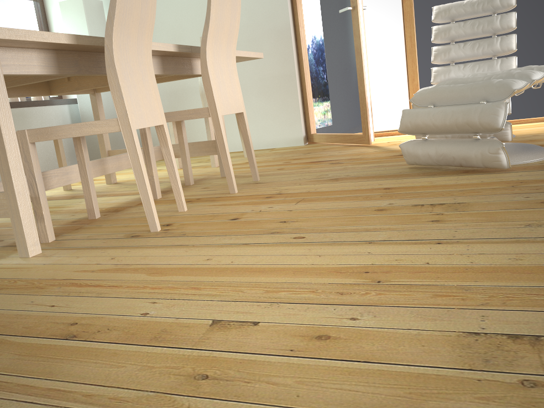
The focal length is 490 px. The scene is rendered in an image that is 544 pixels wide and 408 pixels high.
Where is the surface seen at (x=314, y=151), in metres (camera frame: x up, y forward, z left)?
(0.41, 3.80, -0.33)

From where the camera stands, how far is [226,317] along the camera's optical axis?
103 cm

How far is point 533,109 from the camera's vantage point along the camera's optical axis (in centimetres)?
385

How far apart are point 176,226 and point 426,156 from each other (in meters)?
1.26

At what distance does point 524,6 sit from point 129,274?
3700 millimetres

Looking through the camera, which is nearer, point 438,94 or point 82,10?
point 438,94

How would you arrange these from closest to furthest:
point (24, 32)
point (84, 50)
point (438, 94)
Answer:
point (24, 32) → point (84, 50) → point (438, 94)

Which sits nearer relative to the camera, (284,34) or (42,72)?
(42,72)

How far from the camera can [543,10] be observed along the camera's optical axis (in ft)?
12.0

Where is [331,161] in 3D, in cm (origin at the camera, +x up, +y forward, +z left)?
(27, 313, -38)

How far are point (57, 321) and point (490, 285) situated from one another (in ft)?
3.11

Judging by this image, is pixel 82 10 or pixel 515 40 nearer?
pixel 515 40

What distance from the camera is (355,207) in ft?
6.01

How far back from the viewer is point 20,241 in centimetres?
171

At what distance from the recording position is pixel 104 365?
0.89 m

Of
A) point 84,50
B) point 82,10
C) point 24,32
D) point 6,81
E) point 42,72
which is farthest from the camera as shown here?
point 82,10

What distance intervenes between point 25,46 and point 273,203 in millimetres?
1100

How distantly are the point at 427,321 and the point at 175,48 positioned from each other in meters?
1.90

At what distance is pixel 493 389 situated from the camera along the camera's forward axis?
27.1 inches

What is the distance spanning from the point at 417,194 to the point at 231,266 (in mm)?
914

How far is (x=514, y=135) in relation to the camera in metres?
3.21

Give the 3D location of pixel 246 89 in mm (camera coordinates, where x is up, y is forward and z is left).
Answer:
(1044, 4451, 235)

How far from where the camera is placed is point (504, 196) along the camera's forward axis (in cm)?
172
